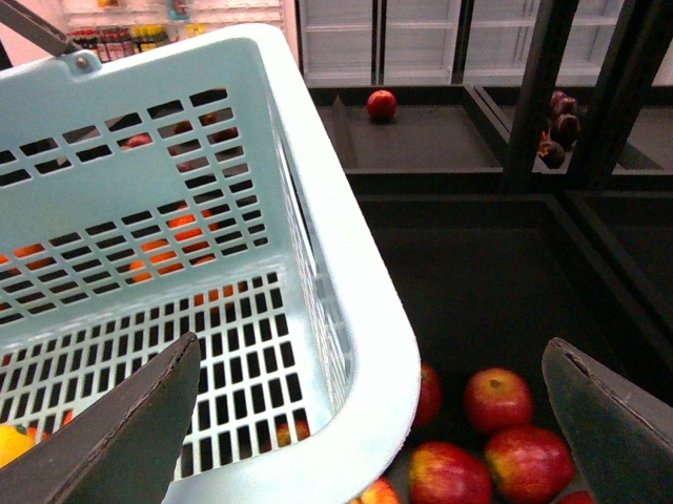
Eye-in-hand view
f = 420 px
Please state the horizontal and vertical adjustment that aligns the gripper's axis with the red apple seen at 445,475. 9.1 cm to the right, then 29.4 cm down
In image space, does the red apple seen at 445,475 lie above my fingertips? no
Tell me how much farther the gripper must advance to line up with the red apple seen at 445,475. 15.4 cm
